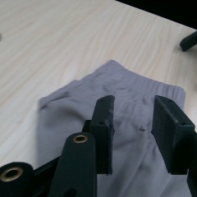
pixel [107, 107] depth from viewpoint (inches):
3.6
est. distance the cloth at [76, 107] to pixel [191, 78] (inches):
7.6
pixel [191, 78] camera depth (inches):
11.0
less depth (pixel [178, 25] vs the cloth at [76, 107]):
cloth at [76, 107]
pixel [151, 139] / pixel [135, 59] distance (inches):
5.7
